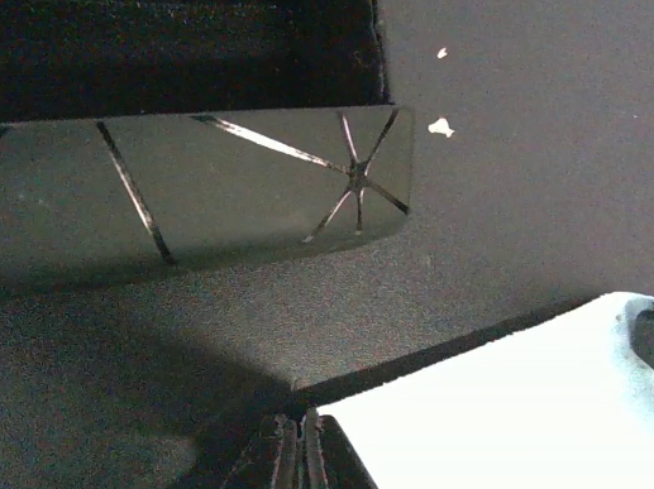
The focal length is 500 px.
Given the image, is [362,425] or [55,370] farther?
[362,425]

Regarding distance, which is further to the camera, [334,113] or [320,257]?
[320,257]

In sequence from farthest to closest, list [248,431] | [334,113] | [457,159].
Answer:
[457,159]
[248,431]
[334,113]

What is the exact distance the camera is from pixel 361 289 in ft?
0.348

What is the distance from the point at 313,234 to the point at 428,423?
6.1 cm

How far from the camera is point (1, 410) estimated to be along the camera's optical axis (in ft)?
0.252

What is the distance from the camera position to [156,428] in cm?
8.7

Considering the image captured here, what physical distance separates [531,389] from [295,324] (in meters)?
0.064

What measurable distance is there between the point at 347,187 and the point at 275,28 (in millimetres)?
49

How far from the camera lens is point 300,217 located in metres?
0.069

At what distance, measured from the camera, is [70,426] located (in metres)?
0.081

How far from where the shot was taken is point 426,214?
114 millimetres

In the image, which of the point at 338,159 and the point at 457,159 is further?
the point at 457,159

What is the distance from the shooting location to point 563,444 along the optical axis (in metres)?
0.125

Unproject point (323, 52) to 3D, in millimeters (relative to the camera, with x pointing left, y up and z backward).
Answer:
(1, 33, -88)

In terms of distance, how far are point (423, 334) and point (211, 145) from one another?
69 mm

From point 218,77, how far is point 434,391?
81mm

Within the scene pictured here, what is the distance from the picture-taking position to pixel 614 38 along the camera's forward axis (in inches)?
5.70

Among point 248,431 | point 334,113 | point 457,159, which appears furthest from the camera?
point 457,159

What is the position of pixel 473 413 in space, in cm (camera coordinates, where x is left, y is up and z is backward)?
(-3.4, -3.9, -11.4)

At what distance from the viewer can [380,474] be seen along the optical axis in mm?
104

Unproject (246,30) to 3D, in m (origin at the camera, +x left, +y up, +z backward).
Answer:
(0.016, 0.042, -0.100)

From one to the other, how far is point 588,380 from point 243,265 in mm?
96
